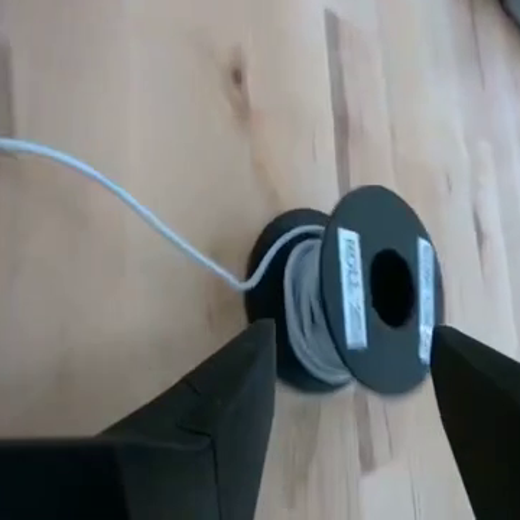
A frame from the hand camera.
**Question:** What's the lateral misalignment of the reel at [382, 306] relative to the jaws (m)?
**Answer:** Right: 0.012 metres.

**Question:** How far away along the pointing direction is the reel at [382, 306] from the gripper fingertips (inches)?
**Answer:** 1.7 inches.

